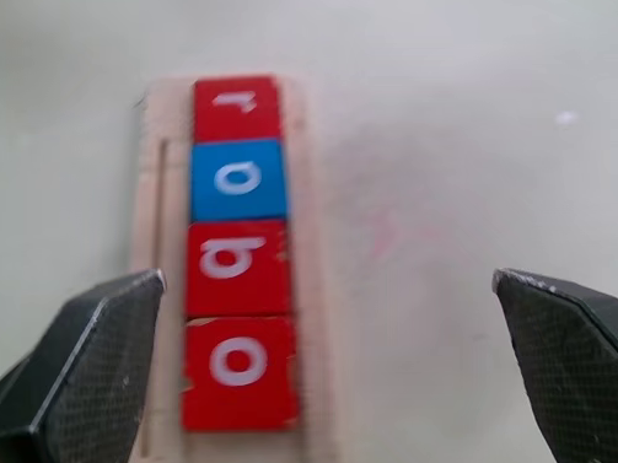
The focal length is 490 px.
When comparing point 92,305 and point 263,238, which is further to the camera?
point 263,238

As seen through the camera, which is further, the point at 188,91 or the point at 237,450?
the point at 188,91

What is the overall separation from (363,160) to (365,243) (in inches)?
1.36

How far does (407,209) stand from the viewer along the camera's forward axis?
17.1cm

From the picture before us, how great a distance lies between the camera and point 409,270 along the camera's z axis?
16.0cm

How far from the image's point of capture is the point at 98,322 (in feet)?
0.224

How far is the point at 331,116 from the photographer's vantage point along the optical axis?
0.189 meters

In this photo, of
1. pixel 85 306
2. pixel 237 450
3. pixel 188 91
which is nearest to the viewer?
pixel 85 306

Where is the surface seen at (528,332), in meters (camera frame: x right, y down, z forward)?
(0.040, 0.018, 0.089)

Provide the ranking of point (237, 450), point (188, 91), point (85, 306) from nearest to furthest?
1. point (85, 306)
2. point (237, 450)
3. point (188, 91)

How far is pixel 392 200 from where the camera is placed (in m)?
0.173

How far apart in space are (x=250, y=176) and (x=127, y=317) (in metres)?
0.095

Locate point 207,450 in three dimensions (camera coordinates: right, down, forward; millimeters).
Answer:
(-28, 61, 131)

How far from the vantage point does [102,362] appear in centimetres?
6.8

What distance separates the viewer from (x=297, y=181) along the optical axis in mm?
175

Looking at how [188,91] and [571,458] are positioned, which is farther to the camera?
[188,91]

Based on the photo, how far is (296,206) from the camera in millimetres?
170

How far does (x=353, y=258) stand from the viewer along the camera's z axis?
161mm

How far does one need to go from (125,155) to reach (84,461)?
0.138m

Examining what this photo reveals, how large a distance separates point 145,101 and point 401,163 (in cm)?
10.1

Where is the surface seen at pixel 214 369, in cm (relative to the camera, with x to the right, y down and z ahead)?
(-2.7, 4.0, 13.7)

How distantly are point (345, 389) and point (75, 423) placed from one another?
0.307 feet

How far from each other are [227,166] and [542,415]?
12.2cm
